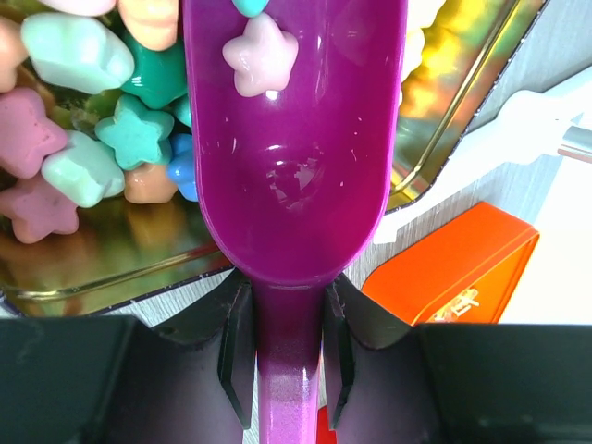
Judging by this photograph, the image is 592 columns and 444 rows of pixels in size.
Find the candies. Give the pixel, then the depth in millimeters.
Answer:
(83,129), 125 millimeters

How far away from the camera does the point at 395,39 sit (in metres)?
0.098

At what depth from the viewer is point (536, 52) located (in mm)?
284

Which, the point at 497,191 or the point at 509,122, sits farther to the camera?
the point at 497,191

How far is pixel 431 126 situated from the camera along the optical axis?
0.564 ft

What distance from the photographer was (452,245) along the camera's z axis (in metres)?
0.320

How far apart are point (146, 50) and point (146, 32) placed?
0.010 meters

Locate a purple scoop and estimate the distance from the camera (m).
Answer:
[296,166], 0.130 m

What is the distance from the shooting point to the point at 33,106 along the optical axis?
0.355ft

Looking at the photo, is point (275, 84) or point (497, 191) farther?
point (497, 191)

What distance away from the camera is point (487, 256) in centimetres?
30.8

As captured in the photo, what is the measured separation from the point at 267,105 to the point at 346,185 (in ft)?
0.123

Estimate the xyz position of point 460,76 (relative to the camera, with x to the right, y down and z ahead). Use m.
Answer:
(0.070, -0.063, 0.154)

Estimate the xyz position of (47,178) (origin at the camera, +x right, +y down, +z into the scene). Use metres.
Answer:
(-0.082, -0.014, 0.117)

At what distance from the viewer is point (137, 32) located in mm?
94

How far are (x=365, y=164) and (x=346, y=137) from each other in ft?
0.039

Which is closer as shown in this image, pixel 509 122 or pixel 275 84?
pixel 275 84

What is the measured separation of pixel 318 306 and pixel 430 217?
0.238m

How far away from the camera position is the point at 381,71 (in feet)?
0.345
